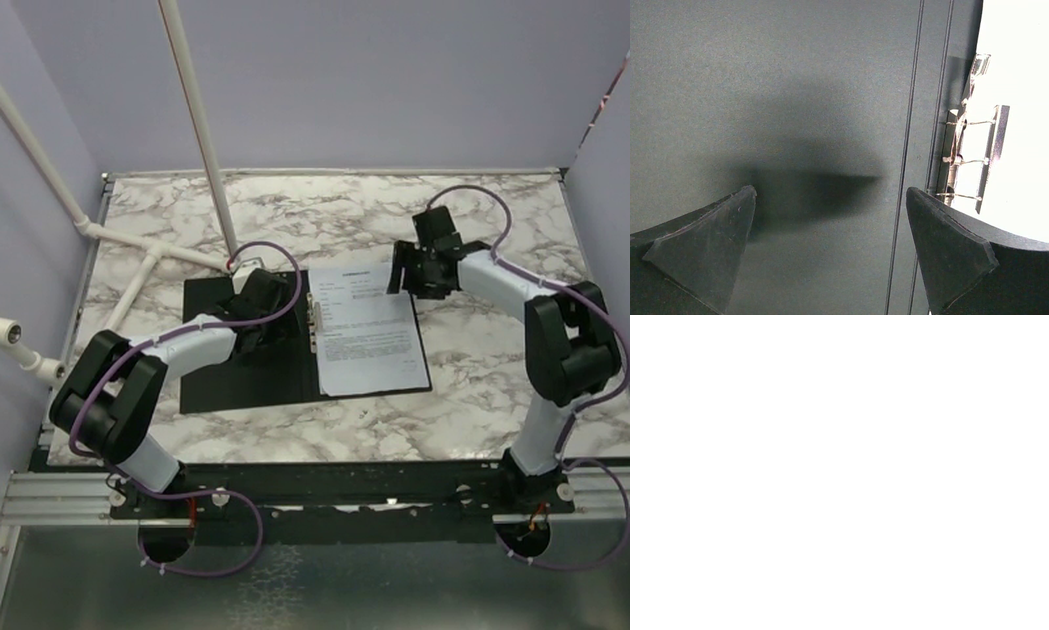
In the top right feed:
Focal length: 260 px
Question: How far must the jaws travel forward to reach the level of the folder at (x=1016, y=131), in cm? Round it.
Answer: 5 cm.

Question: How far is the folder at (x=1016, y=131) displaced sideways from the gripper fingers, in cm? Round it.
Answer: Right: 13 cm.

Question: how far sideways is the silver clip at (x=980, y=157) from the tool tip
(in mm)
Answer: Right: 95 mm.

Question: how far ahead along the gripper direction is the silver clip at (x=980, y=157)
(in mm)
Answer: 24 mm.

